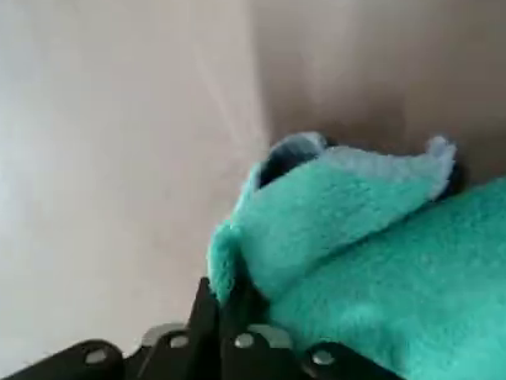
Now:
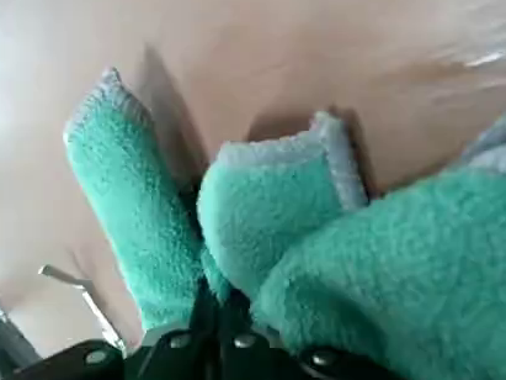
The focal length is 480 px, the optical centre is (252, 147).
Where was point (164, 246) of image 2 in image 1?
hidden
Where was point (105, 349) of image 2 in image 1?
on the gripper
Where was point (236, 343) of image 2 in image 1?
on the gripper
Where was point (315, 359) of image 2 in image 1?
on the gripper
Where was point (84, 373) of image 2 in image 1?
on the gripper
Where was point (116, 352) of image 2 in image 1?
on the gripper
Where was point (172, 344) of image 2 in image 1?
on the gripper
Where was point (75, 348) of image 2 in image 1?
on the gripper
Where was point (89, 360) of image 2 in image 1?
on the gripper
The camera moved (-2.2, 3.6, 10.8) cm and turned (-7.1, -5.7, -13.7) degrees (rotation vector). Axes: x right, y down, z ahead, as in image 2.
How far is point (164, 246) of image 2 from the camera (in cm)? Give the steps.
In image 1: hidden, so can't triangulate
Estimated depth ≈ 14.1 cm
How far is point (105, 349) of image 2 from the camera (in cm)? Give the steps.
In image 1: it moves with the camera, so can't triangulate
Estimated depth ≈ 10.6 cm
